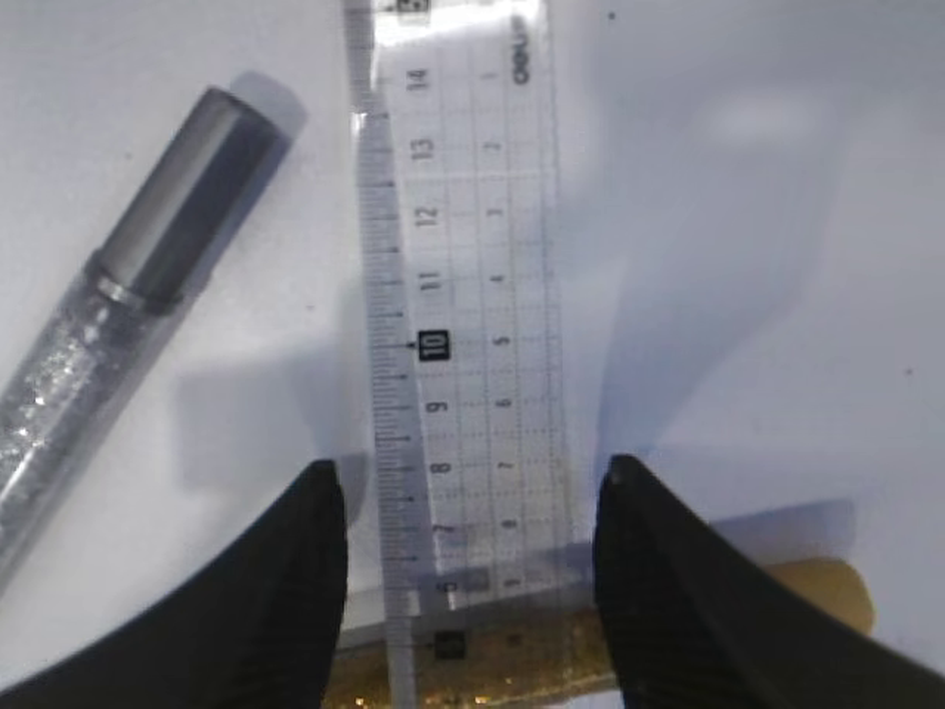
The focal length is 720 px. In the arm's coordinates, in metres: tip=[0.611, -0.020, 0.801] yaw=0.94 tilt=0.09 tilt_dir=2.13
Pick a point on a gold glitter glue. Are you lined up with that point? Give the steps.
Gold glitter glue: pixel (591, 649)
Going straight down, the gripper lands at: (467, 464)
Gap right in the image ≈ 0.021 m
Gap up in the image ≈ -0.029 m
Image right, in the arm's axes = (cos(yaw), sin(yaw)) = (cos(0.94), sin(0.94)) = (0.590, 0.808)
Image up, in the arm's axes = (-sin(yaw), cos(yaw)) = (-0.808, 0.590)
Move = gap right × image right + gap up × image up = 0.021 × (0.590, 0.808) + (-0.029) × (-0.808, 0.590) = (0.036, 0.000) m
New position = tip + move = (0.611, -0.020) + (0.036, 0.000) = (0.647, -0.020) m
Distance to move = √(0.036² + 0.000²) = 0.036 m
Lined up (within 0.02 m)? 0.036 ≥ 0.02, so no
